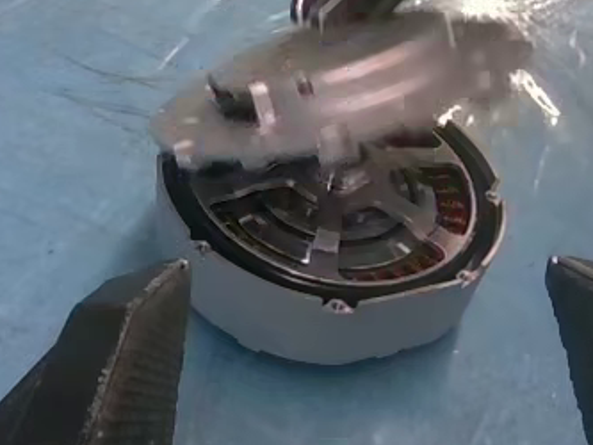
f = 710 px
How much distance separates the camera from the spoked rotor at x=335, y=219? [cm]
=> 17.4cm or so.
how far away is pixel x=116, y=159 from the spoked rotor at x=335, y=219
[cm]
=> It's about 9.1cm.
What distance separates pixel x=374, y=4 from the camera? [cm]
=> Pixel x=374, y=4 sits about 16.8cm away.
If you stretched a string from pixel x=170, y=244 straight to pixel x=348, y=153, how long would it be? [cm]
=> roughly 5.2cm
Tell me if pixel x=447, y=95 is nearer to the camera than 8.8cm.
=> Nope
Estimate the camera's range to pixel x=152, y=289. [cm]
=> The camera is 8.9cm from pixel x=152, y=289.
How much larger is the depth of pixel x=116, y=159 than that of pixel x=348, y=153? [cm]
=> About 7.7cm.
